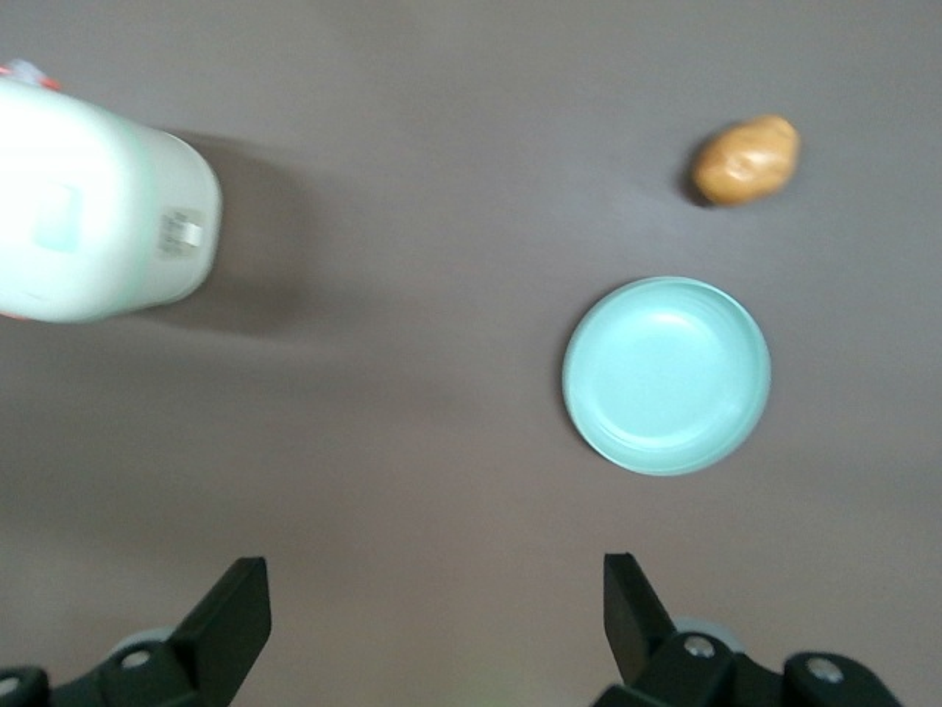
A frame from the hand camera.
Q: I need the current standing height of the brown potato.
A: Around 4.6 cm
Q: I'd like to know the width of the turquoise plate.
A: Around 20.6 cm
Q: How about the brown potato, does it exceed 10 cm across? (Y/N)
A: N
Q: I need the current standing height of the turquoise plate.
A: Around 1.8 cm
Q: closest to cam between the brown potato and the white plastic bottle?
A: The white plastic bottle
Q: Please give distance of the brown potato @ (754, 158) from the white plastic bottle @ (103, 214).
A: Around 51.6 cm
